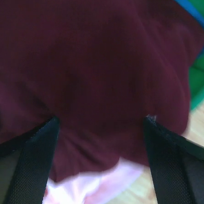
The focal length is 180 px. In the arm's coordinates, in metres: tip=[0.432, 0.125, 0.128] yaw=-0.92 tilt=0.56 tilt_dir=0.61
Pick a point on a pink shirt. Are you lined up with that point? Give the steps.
Pink shirt: at (103, 183)
Spot straight below the gripper: (100, 121)
Gap right in the image ≈ 0.004 m
Gap up in the image ≈ -0.110 m
Image right, in the arm's axes = (cos(yaw), sin(yaw)) = (cos(-0.92), sin(-0.92)) = (0.606, -0.796)
Image up, in the arm's axes = (-sin(yaw), cos(yaw)) = (0.796, 0.606)
Move = gap right × image right + gap up × image up = 0.004 × (0.606, -0.796) + (-0.110) × (0.796, 0.606) = (-0.085, -0.070) m
New position = tip + move = (0.432, 0.125) + (-0.085, -0.070) = (0.347, 0.055) m
Distance to move = √((-0.085)² + (-0.070)²) = 0.110 m
Lined up (within 0.02 m)? 0.110 ≥ 0.02, so no
